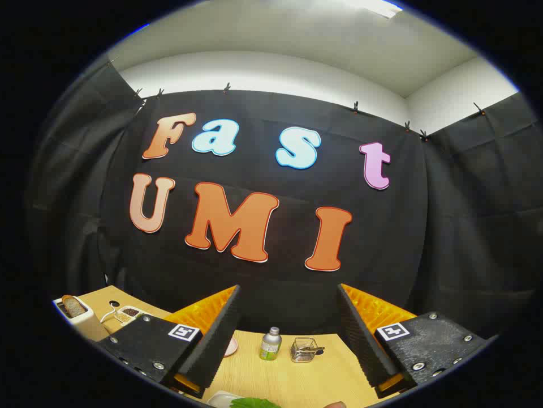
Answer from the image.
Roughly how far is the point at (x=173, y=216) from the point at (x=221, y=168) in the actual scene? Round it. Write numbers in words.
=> thirty-three centimetres
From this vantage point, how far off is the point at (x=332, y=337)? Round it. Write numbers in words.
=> fifty-eight centimetres
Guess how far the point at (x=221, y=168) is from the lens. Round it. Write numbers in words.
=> eighty centimetres
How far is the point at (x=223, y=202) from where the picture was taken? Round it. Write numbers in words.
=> seventy-five centimetres
